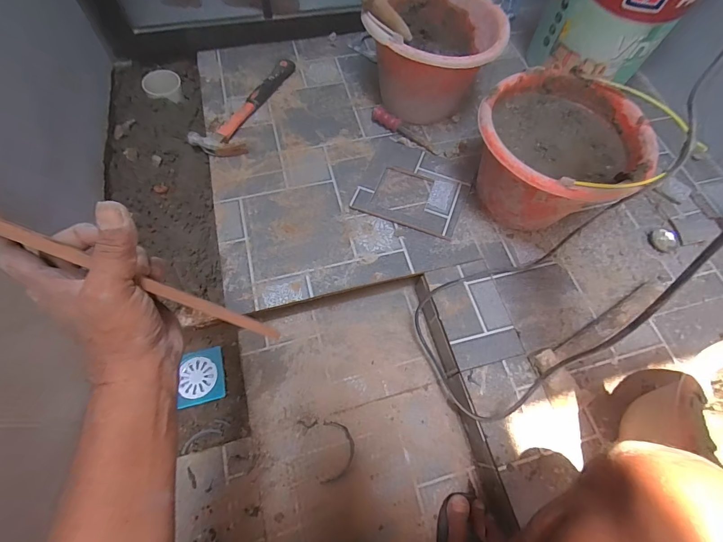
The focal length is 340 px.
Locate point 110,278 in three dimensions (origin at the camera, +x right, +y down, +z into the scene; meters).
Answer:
(-0.174, 0.005, 0.239)

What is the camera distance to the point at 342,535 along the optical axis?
563 millimetres

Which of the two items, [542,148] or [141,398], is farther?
[542,148]

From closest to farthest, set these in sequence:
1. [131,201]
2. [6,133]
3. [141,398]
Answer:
1. [141,398]
2. [6,133]
3. [131,201]

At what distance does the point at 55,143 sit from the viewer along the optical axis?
2.058 ft

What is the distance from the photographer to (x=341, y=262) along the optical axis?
674mm

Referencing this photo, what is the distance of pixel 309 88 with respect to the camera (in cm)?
87.1

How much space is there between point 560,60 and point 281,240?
2.689ft

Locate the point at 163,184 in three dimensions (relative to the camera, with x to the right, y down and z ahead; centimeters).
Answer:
(-43.9, -19.1, 76.5)

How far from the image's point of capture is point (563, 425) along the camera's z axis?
56.2 cm

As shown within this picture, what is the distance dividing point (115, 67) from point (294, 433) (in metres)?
1.011

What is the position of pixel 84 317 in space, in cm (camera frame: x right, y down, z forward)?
(-19.5, 3.2, 24.2)

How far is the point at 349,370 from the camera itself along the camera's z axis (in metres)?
0.673

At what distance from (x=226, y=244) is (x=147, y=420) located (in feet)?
1.535

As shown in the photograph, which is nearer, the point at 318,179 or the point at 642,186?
the point at 642,186

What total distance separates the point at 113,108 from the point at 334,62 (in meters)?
0.568

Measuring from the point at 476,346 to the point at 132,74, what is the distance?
110.0cm

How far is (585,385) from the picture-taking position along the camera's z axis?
58.9 cm

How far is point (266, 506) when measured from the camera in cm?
57.2

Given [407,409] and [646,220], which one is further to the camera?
[646,220]

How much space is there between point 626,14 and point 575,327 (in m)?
0.672

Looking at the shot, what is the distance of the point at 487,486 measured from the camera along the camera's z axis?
0.586 metres

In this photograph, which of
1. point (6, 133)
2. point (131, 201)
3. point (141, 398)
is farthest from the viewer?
point (131, 201)
